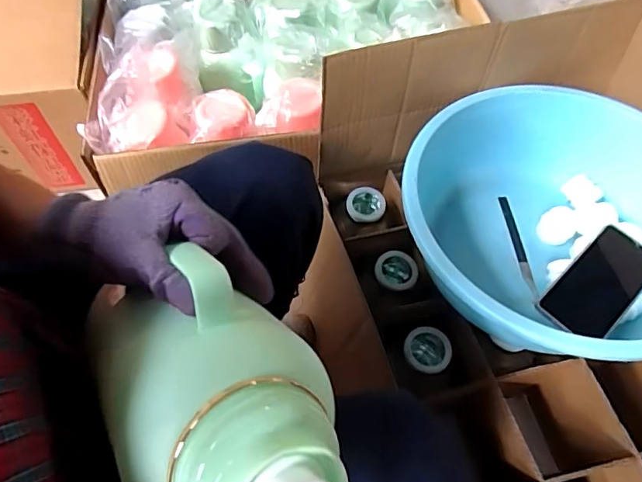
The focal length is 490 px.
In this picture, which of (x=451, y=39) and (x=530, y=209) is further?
(x=530, y=209)

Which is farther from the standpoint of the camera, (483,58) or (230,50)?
(230,50)

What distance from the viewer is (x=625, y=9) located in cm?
63.1

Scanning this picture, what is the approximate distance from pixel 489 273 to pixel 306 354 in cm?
44.5

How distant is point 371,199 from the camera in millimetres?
746

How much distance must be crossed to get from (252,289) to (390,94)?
39.8cm

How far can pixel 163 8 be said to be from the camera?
0.862 meters

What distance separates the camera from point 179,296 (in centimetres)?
28.5

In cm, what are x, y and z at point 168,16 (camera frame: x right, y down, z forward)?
(-28.4, -41.6, 87.1)

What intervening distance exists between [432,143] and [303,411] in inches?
18.85

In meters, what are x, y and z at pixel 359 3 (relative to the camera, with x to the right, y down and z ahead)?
(0.067, -0.429, 0.870)

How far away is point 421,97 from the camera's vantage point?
660 millimetres

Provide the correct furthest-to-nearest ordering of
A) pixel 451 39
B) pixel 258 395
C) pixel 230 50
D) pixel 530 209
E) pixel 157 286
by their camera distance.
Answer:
pixel 230 50 > pixel 530 209 > pixel 451 39 > pixel 157 286 > pixel 258 395

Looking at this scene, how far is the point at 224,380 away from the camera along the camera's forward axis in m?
0.252

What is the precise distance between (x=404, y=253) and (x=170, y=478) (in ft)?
1.619

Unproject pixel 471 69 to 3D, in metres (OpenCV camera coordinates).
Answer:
(0.193, -0.224, 0.643)

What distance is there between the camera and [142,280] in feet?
0.965

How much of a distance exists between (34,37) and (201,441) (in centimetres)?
89.1

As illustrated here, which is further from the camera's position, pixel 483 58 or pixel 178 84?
pixel 178 84

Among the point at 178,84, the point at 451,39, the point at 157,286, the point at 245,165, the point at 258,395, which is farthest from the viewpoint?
the point at 178,84

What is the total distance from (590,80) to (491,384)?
455 mm

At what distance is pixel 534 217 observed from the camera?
723 mm

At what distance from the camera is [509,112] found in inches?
27.47
